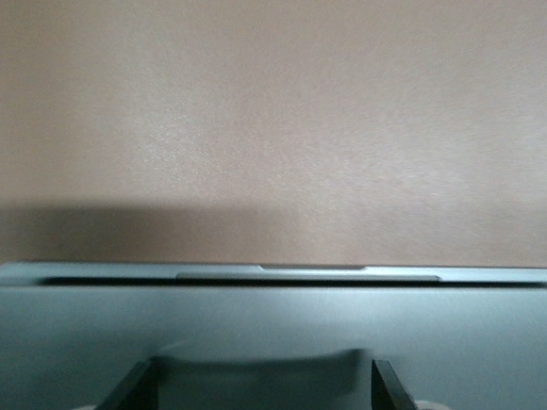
Vertically, in the tool's frame, how far is it from the tool tip's line to the lid at pixel [286, 330], in millimetres? Return JSON. Use signs: + is up.
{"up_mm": 17}
What's the sideways correction so the jaws line up with the lid at pixel [286, 330], in millimetres? Return JSON. Count right as positive.
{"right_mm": 9}
So how far away from us is the lid at pixel [286, 330] in this picture, in millimetres? Return JSON.
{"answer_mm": 164}
